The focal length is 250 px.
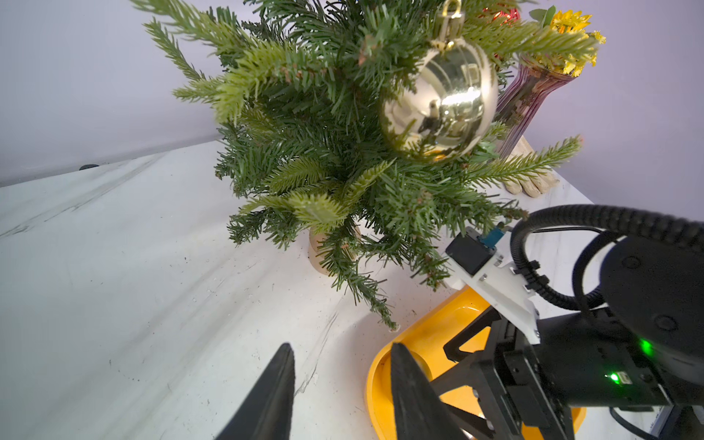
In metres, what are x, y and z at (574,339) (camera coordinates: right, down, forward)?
(0.165, 0.084, 0.179)

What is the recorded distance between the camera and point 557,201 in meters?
0.554

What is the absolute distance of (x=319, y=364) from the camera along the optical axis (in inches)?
12.29

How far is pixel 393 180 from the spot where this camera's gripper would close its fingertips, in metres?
0.091

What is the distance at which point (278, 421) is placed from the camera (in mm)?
63

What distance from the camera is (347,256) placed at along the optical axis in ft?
0.720

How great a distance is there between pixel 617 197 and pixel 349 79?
76.4 cm

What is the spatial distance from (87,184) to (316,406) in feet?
1.536

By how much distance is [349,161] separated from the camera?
0.721ft

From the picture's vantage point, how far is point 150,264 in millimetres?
344

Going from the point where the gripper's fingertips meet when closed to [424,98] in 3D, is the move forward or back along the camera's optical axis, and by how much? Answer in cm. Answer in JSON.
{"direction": "forward", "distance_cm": 1.9}

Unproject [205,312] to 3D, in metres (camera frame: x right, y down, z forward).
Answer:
(-0.185, 0.118, 0.323)

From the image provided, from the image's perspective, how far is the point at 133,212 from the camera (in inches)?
14.95

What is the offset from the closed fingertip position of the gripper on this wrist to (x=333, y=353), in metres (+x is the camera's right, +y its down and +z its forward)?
(-0.017, 0.116, 0.226)

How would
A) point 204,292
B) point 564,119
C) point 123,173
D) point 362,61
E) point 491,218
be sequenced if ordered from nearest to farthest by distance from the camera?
point 362,61 → point 491,218 → point 204,292 → point 123,173 → point 564,119

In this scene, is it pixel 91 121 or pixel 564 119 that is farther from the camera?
pixel 564 119

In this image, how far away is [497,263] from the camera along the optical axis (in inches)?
8.18

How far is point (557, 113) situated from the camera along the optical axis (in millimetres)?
622

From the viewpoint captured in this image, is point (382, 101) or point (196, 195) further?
point (196, 195)

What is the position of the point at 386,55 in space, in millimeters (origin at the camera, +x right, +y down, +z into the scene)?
(17, -66, 107)

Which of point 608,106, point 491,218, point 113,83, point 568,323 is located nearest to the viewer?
point 491,218

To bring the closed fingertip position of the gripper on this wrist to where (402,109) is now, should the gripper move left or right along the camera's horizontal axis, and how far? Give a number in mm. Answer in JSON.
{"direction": "right", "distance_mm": 27}

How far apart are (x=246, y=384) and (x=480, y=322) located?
27.2 centimetres

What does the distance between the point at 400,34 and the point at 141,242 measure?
16.58 inches

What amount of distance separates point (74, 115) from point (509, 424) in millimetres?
638

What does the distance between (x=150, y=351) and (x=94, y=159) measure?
355mm
